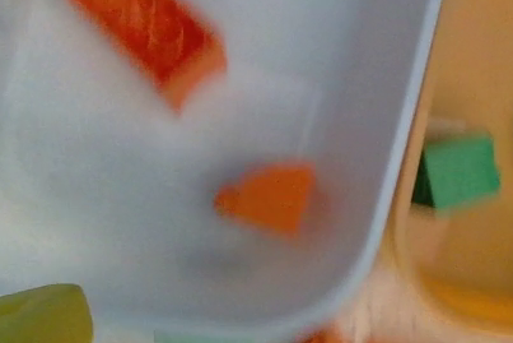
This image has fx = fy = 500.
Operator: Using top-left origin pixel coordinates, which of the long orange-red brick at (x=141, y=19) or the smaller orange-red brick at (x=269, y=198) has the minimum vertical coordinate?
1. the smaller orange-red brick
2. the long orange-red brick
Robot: 2
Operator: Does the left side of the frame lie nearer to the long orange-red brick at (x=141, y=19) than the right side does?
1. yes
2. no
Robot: 1
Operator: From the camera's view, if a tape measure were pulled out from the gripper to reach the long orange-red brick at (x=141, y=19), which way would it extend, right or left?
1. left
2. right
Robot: 1
